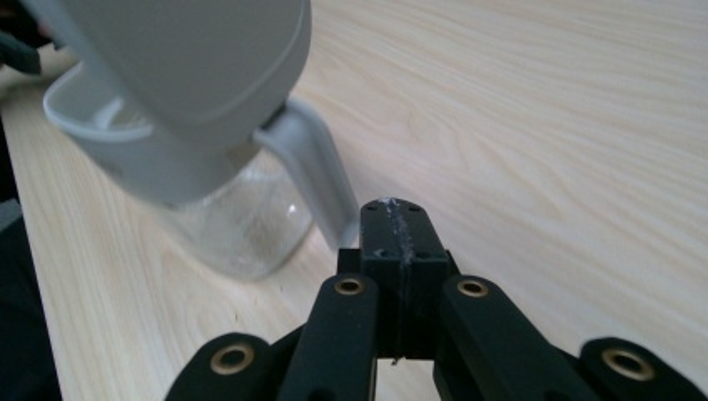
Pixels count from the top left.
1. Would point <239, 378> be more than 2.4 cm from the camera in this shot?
Yes
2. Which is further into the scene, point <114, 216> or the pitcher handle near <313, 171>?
Point <114, 216>
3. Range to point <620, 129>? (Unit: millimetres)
About 214 mm
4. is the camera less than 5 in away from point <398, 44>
No
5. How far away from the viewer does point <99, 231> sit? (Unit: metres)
About 0.24 m
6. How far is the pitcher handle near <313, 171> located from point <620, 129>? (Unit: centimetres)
About 19 cm
